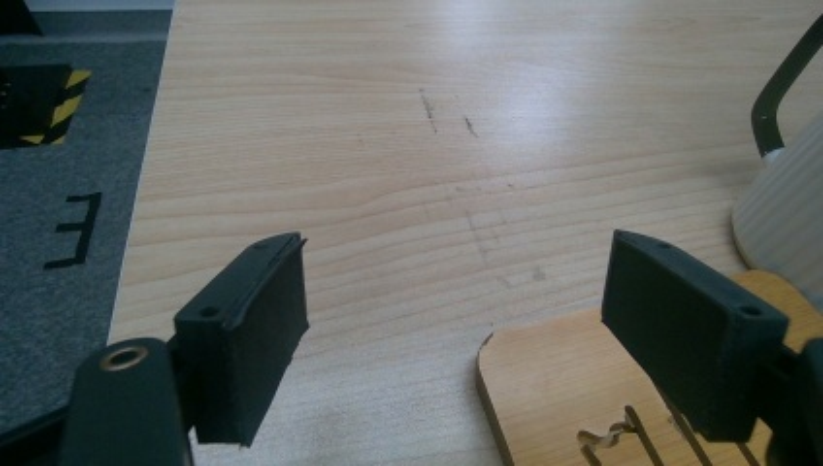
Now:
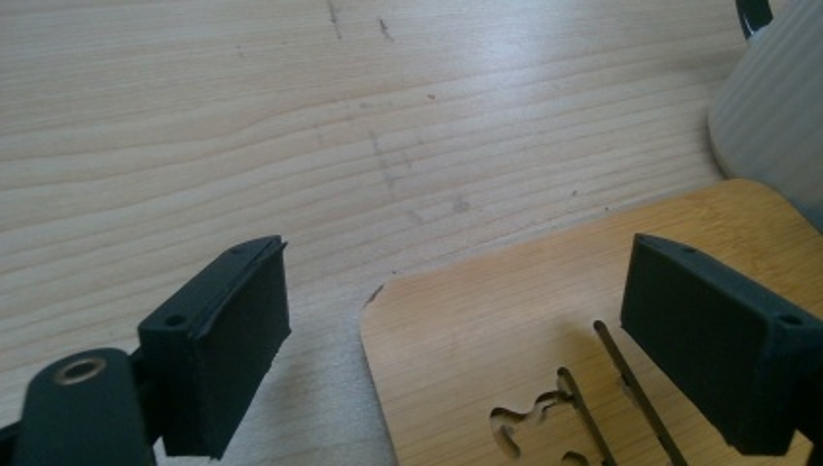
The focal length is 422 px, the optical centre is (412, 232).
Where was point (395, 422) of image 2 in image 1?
[509, 434]
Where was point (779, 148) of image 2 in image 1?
[789, 250]
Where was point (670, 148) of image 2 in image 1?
[701, 239]
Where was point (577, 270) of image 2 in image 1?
hidden
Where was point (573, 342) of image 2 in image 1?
[634, 387]
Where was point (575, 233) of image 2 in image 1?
hidden
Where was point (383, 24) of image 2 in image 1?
[468, 122]
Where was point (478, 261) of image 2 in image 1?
[561, 320]
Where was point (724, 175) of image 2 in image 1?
[747, 266]
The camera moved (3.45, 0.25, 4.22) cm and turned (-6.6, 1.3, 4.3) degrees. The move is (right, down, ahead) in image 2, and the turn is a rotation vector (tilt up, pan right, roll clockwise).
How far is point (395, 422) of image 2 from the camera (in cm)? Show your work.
In image 1: (509, 434)
Lens distortion: small
Without the rotation = (509, 434) rotated by (6.6, -1.3, -4.3) degrees = (507, 369)
Shift in x = 507 - 395 = 112 px
Pixels from centre = 507 - 412 = 95 px
Depth = (focal length * move right - pixels from centre * move ahead) / shift = (422 * 3.45 - 95 * 4.22) / 112 = (1455.9 - 400.9) / 112 = 1055 / 112 = 9.4 cm
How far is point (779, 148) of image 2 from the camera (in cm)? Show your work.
In image 1: (789, 250)
Lens distortion: small
Without the rotation = (789, 250) rotated by (6.6, -1.3, -4.3) degrees = (773, 174)
Shift in y = 174 - 148 = 26 px
Pixels from centre = 174 - 232 = -58 px
Depth = (focal length * move down - pixels from centre * move ahead) / shift = (422 * 0.25 - (-58) * 4.22) / 26 = (105.5 - (-244.76)) / 26 = 350.26 / 26 = 13.5 cm
